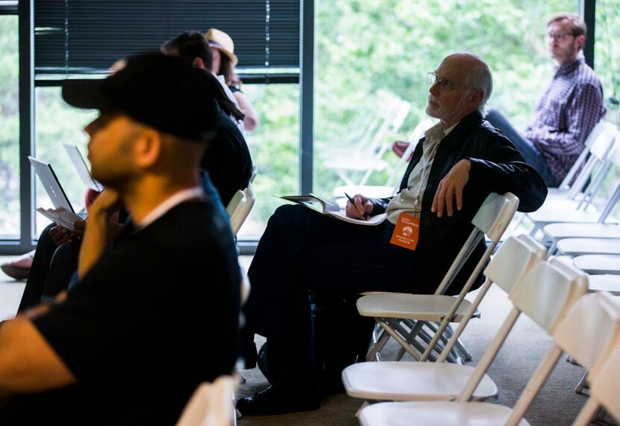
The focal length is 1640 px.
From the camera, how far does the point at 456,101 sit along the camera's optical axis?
6808mm

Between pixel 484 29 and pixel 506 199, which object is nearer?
pixel 506 199

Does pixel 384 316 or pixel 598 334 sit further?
pixel 384 316

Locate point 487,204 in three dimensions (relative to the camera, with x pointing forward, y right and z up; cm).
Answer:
(602, 65, 3)

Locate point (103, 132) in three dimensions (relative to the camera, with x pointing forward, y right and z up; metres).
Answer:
(2.73, -0.34, 0.13)

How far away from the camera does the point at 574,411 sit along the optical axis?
632cm

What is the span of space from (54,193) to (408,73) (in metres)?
5.55

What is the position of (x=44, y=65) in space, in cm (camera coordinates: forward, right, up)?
(1175, -190, 106)

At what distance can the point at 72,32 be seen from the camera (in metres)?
11.7

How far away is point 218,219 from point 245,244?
9624 millimetres

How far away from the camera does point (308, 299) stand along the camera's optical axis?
636cm

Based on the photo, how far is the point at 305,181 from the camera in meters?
12.1

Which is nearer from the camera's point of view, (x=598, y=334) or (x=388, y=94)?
(x=598, y=334)

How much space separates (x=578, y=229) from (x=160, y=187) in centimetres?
617

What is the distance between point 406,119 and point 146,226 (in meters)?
9.71

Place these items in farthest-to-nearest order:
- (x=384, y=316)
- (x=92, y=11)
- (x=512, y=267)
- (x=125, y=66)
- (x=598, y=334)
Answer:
(x=92, y=11)
(x=384, y=316)
(x=512, y=267)
(x=598, y=334)
(x=125, y=66)

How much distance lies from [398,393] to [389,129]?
8.13m

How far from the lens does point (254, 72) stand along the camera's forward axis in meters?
11.8

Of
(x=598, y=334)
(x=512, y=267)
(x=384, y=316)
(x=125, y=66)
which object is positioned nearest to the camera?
(x=125, y=66)

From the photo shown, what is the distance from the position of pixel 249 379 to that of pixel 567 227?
2429 mm

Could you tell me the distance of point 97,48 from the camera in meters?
11.7

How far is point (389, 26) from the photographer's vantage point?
12.1 m

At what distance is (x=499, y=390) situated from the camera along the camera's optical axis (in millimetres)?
6861
